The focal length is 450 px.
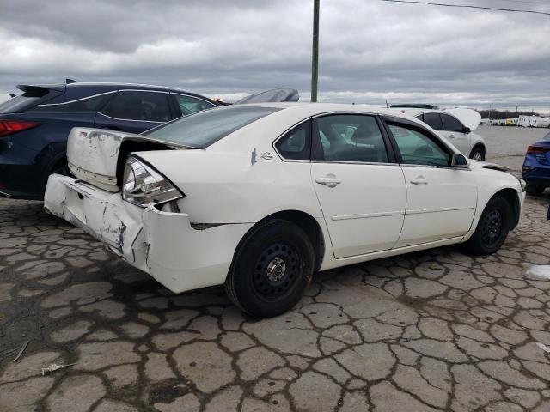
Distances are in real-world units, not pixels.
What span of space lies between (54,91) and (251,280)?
12.3 ft

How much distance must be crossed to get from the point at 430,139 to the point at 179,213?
257cm

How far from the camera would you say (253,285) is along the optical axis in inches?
115

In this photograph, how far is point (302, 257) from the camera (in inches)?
123

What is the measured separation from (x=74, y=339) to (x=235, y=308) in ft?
3.51

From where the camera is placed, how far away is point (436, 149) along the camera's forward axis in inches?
161

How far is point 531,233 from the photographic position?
18.5 feet

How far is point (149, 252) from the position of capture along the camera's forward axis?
8.38 feet

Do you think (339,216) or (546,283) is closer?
(339,216)

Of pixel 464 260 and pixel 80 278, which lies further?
pixel 464 260

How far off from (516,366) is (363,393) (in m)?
0.99

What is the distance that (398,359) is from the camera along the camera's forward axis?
104 inches

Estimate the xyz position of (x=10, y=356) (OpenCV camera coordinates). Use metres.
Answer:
(-1.49, 0.85, 2.54)

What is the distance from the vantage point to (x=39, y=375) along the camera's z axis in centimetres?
237

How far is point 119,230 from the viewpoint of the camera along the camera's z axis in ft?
8.98

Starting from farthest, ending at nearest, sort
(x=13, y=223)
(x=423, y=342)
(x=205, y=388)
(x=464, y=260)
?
(x=13, y=223) > (x=464, y=260) > (x=423, y=342) > (x=205, y=388)

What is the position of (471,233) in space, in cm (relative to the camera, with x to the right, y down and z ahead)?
(193, 27, 441)

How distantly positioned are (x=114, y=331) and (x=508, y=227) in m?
3.99

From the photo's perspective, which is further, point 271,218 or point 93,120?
point 93,120

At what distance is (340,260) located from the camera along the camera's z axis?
3432mm

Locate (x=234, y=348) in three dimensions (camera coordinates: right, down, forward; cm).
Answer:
(-25, 86, 270)

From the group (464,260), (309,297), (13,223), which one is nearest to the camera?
(309,297)

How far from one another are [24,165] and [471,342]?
4.60 m
